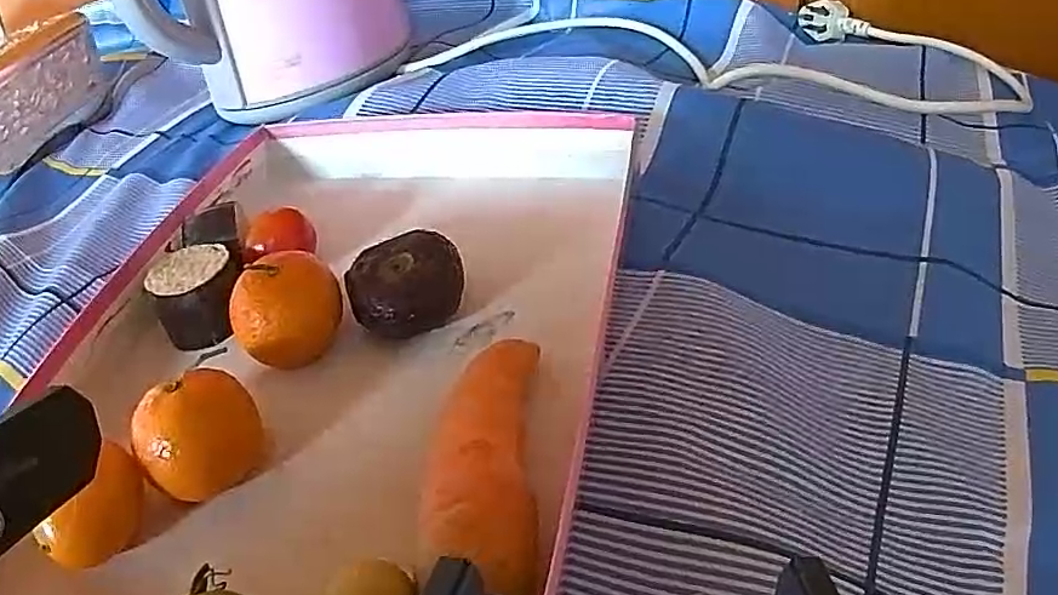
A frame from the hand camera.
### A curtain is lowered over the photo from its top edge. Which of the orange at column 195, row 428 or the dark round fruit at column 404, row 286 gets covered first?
the dark round fruit

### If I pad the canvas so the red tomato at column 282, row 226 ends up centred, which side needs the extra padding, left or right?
left

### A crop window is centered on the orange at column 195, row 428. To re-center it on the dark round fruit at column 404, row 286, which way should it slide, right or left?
right

